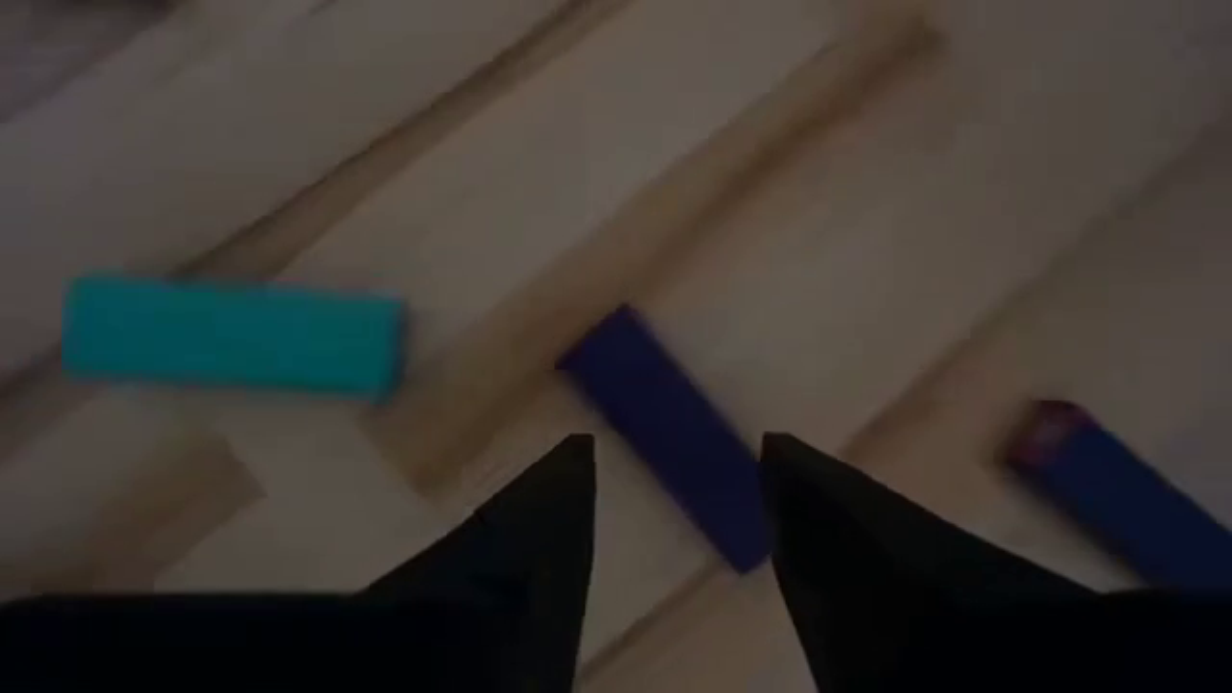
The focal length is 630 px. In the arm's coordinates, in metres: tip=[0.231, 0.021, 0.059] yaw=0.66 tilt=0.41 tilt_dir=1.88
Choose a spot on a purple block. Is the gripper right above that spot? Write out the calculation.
Purple block: pixel (674, 434)
Where the gripper would land: (630, 433)
Error right in the picture ≈ 0.012 m
Error up in the picture ≈ -0.001 m
Picture right, in the arm's axes = (cos(yaw), sin(yaw)) = (cos(0.66), sin(0.66)) = (0.790, 0.613)
Picture up, in the arm's axes = (-sin(yaw), cos(yaw)) = (-0.613, 0.790)
Move = error right × picture right + error up × picture up = 0.012 × (0.790, 0.613) + (-0.001) × (-0.613, 0.790) = (0.010, 0.007) m
Goal = tip + move = (0.231, 0.021) + (0.010, 0.007) = (0.241, 0.028) m
Length of the move = √(0.010² + 0.007²) = 0.012 m
Lined up (within 0.02 m)? 0.012 < 0.02, so yes
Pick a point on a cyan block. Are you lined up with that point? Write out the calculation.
Cyan block: pixel (231, 333)
Where the gripper would land: (630, 433)
Error right in the picture ≈ -0.097 m
Error up in the picture ≈ 0.025 m
Picture right, in the arm's axes = (cos(yaw), sin(yaw)) = (cos(0.66), sin(0.66)) = (0.790, 0.613)
Picture up, in the arm's axes = (-sin(yaw), cos(yaw)) = (-0.613, 0.790)
Move = error right × picture right + error up × picture up = -0.097 × (0.790, 0.613) + 0.025 × (-0.613, 0.790) = (-0.092, -0.040) m
Goal = tip + move = (0.231, 0.021) + (-0.092, -0.040) = (0.139, -0.019) m
Length of the move = √((-0.092)² + (-0.040)²) = 0.100 m
Lined up (within 0.02 m)? 0.100 ≥ 0.02, so no
